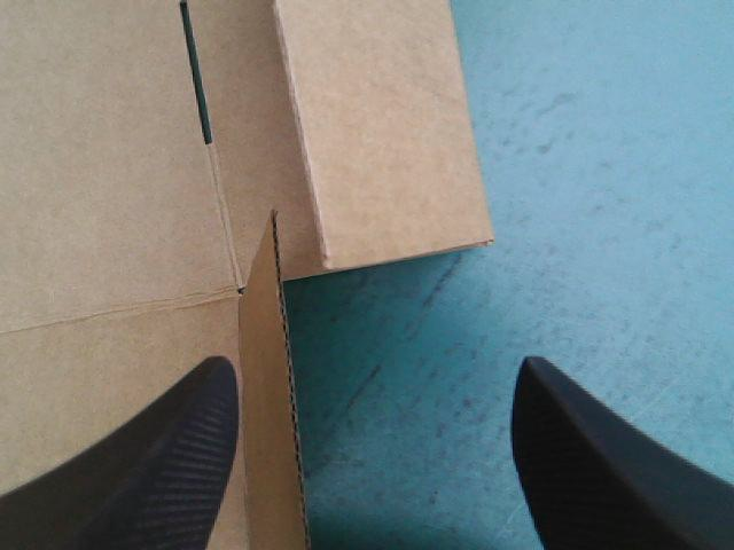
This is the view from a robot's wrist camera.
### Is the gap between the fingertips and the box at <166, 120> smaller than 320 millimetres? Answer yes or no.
Yes.

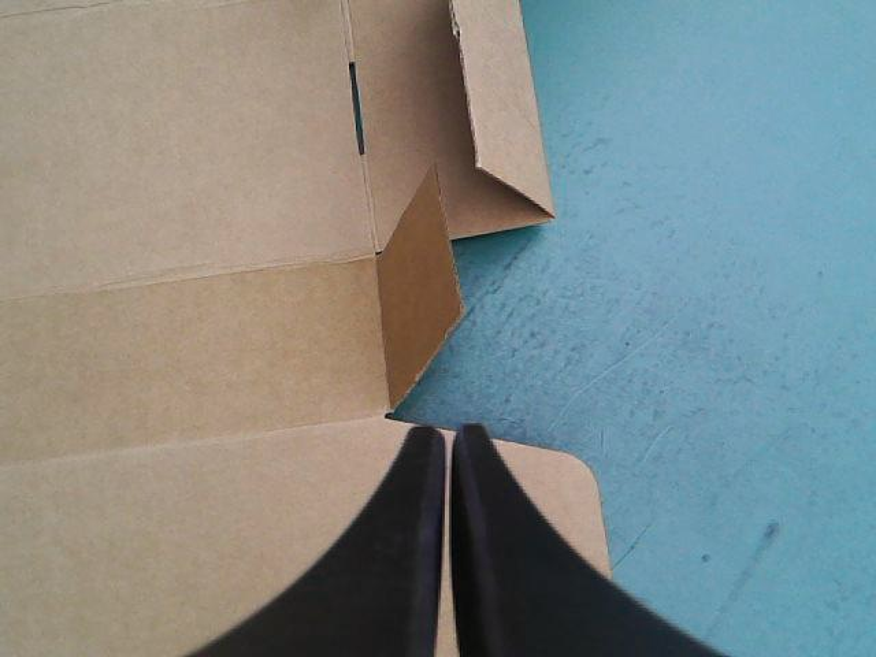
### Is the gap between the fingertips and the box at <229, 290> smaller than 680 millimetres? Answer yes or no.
Yes.

